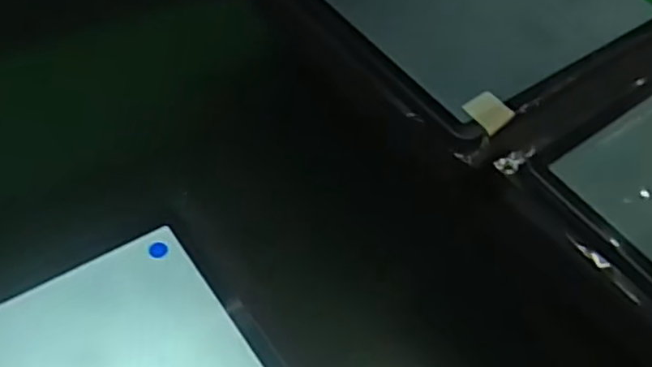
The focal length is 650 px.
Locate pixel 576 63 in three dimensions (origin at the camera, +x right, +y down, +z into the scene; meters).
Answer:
(0.151, -0.072, 0.386)

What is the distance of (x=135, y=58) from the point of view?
22.56 inches

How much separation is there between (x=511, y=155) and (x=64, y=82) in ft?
1.296

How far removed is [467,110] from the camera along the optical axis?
34.3 centimetres

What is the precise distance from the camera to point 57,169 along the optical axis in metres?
0.546

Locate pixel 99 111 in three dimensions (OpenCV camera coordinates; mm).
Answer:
(-196, -63, 562)

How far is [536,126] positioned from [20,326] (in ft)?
0.909

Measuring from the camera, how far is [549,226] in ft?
1.066

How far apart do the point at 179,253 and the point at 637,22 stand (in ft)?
1.062

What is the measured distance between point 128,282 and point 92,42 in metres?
0.311

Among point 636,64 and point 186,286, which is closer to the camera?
point 186,286

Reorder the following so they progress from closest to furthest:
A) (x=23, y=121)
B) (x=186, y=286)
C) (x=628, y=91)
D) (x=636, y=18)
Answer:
(x=186, y=286) < (x=628, y=91) < (x=636, y=18) < (x=23, y=121)

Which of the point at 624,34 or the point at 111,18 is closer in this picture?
the point at 624,34

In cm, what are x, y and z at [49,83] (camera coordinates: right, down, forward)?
(-23.6, -8.6, 55.3)

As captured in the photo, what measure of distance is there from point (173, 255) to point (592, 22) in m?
0.301

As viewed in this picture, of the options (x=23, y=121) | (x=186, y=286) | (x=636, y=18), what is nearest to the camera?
(x=186, y=286)

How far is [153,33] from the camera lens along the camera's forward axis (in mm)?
581

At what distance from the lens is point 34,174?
539 millimetres

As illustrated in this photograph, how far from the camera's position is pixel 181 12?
579 mm

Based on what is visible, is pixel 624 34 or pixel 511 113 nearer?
pixel 511 113

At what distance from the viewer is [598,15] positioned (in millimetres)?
422

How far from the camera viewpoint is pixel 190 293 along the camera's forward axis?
0.332 meters

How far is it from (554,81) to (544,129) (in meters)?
0.039
